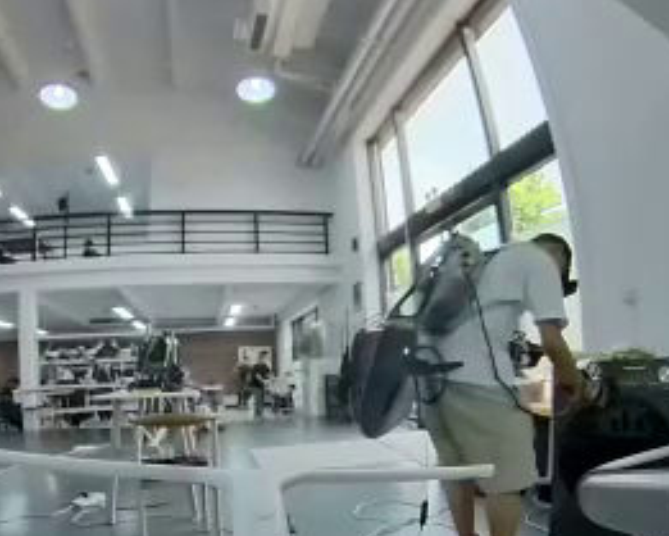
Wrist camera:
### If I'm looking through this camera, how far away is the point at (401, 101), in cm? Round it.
534 cm from the camera.

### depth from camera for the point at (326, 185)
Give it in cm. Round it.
Looks like 687 cm.

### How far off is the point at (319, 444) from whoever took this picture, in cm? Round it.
The depth is 371 cm.

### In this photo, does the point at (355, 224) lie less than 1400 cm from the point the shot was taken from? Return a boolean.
True

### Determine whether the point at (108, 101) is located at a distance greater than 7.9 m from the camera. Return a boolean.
False

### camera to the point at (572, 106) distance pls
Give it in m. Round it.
Around 2.64 m.

